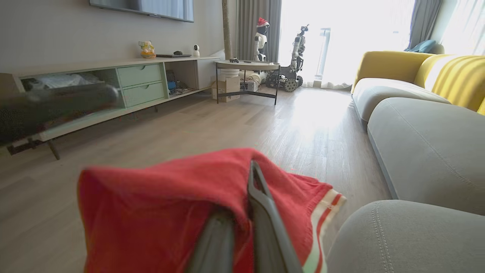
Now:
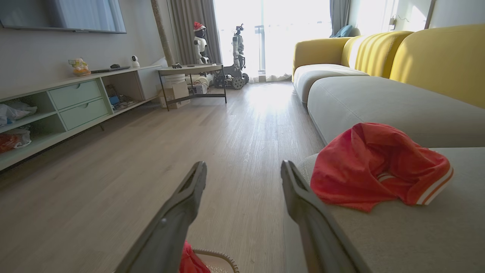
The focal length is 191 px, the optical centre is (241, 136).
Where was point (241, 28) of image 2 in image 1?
[306, 28]
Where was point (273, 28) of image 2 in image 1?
[340, 32]
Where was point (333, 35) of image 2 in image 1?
[409, 48]
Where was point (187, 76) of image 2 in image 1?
[241, 71]
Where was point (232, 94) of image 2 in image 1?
[282, 96]
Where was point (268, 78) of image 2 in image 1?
[324, 84]
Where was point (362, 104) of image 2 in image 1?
[451, 144]
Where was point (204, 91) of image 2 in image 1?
[255, 88]
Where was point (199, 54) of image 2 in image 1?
[257, 50]
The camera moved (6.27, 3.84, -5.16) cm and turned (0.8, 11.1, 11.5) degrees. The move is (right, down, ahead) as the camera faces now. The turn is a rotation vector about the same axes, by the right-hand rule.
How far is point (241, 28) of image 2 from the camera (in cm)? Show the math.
Same point in image 1: (306, 28)
Lens distortion: small
With the camera's turn undone = (306, 28) rotated by (-0.8, -11.1, -11.5) degrees = (245, 28)
Shift in x = 245 - 241 = 4 px, too small to triangulate
Depth ≈ 311.3 cm
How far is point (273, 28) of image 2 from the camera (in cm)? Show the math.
Same point in image 1: (340, 32)
Lens distortion: small
With the camera's turn undone = (340, 32) rotated by (-0.8, -11.1, -11.5) degrees = (276, 29)
Shift in x = 276 - 273 = 3 px, too small to triangulate
Depth ≈ 357.3 cm
